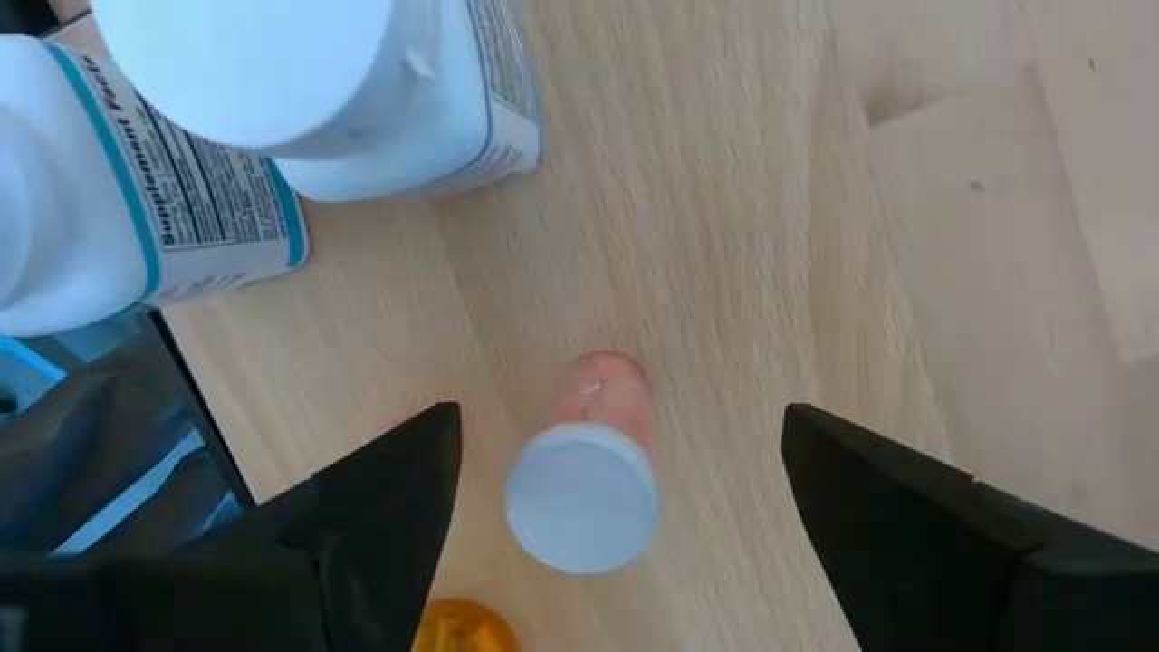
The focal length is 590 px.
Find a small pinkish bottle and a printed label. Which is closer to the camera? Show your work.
Small pinkish bottle: pixel (582, 482), depth: about 10.0 cm
Printed label: pixel (214, 209), depth: about 12.6 cm
Comparison: 10.0 < 12.6
Answer: small pinkish bottle
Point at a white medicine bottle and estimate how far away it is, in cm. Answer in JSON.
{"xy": [368, 89], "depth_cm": 7.0}
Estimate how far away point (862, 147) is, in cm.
14.0
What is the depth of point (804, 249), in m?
0.146
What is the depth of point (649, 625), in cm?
17.7
